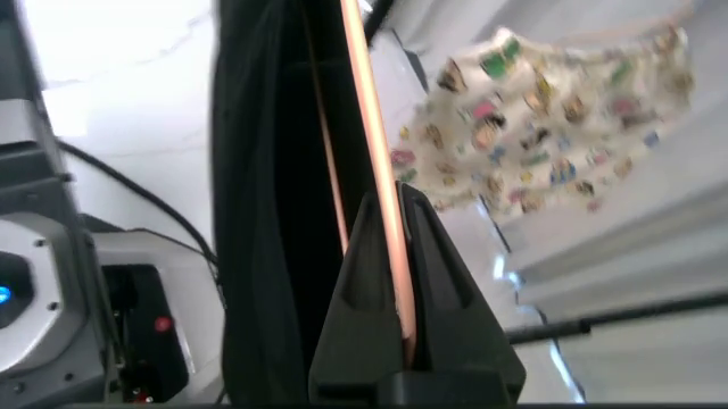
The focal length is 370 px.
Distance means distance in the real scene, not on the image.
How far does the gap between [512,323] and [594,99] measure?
1.128m

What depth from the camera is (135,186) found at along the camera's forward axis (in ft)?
3.518

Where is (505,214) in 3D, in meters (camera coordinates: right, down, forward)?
(0.286, 0.020, 0.728)

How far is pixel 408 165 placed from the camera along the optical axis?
65.7cm

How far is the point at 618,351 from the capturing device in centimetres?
123.9

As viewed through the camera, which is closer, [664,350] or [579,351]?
[664,350]

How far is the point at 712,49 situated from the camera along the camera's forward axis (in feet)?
2.880

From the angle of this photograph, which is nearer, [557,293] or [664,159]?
[664,159]

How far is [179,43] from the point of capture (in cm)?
132.4

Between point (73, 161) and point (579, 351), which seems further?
point (579, 351)

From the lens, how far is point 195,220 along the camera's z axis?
1.097m

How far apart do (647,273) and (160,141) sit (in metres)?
1.545

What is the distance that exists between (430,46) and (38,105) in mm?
1617

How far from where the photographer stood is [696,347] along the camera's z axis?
1.043 m

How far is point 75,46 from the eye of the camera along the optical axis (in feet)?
3.837

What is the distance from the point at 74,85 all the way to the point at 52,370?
113.5 cm

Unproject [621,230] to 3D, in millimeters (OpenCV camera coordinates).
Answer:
(778, 78, 1085)

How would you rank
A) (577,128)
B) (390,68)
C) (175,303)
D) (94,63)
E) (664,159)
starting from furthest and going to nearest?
1. (390,68)
2. (94,63)
3. (664,159)
4. (175,303)
5. (577,128)

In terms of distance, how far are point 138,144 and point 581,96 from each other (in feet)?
3.846

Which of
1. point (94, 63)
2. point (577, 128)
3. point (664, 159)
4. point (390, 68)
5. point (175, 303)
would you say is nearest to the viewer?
point (577, 128)

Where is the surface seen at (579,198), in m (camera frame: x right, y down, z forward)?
(0.425, -0.011, 0.710)

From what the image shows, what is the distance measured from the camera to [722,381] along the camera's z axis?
3.304 ft

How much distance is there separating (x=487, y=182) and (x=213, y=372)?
0.661 metres
